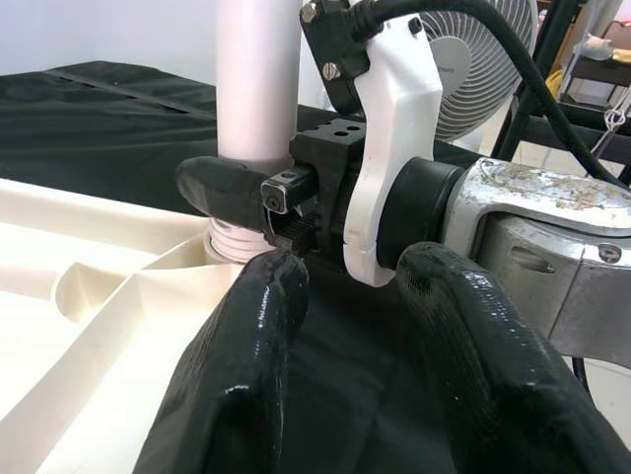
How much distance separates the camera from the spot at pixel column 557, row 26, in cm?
~71.5 centimetres

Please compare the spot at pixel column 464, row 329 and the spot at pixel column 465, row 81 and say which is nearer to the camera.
the spot at pixel column 464, row 329

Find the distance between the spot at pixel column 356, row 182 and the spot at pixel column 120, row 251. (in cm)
~16.2 centimetres

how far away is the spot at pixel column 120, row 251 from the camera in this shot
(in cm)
~23.7 centimetres

